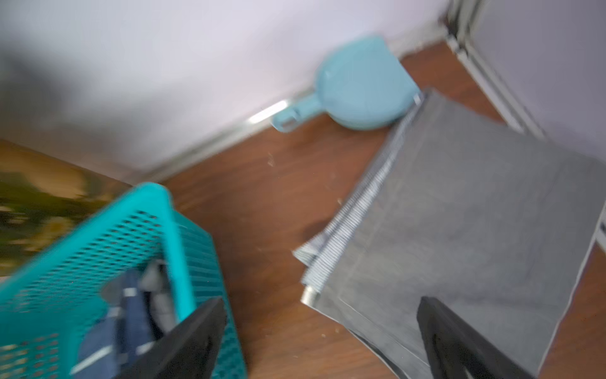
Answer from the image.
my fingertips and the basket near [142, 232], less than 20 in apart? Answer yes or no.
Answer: Yes
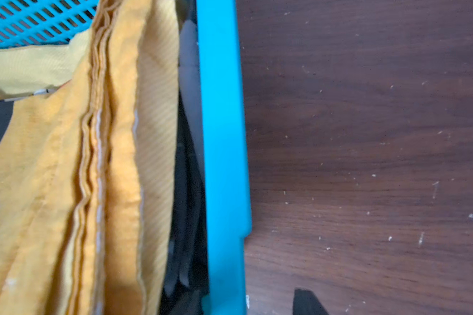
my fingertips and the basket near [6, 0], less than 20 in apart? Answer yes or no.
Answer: Yes
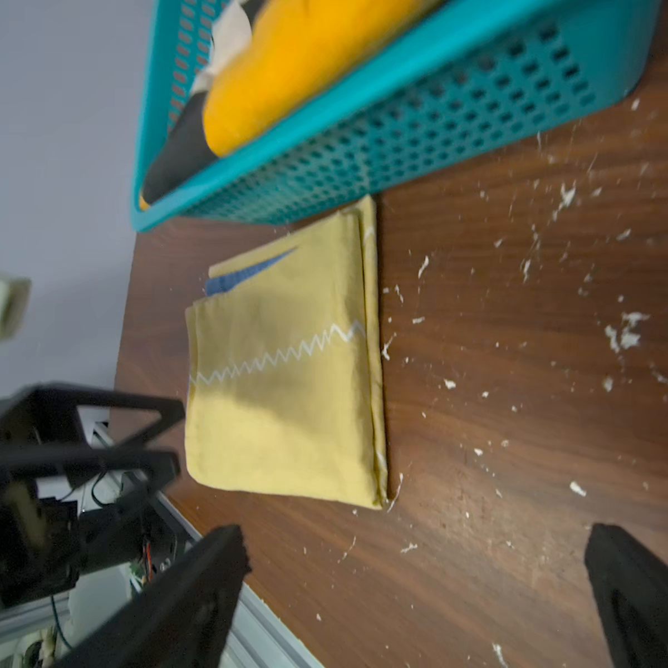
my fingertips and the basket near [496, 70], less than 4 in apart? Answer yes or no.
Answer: No
